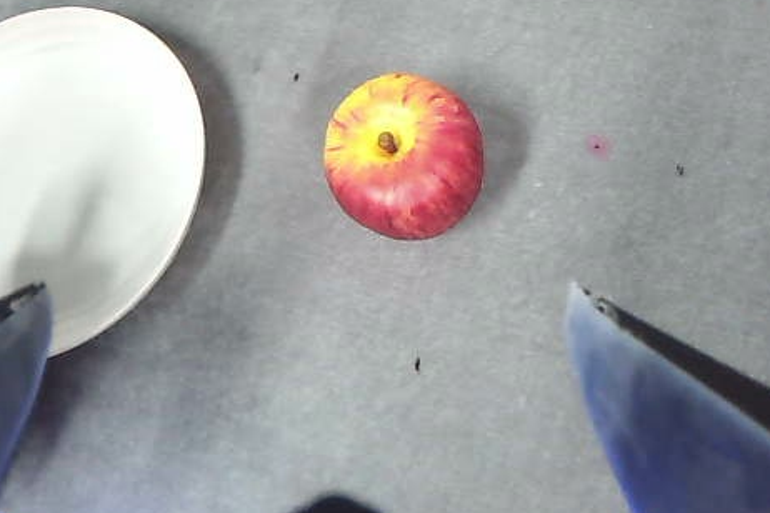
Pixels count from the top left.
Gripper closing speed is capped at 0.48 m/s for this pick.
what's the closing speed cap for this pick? It's capped at 0.48 m/s.
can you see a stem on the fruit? Yes, the stem is visible.
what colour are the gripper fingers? They're mostly blue.
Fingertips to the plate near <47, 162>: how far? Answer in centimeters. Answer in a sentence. Measured from the fingertips, the plate near <47, 162> is 33.5 centimetres away.
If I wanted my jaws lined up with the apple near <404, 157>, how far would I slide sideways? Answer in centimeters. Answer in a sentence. The off-center distance of the apple near <404, 157> from the gripper centerline is 3.3 centimetres to the right.
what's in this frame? An apple sits on a grey surface next to a partly visible plate, with the two gripper fingers at the lower edges.
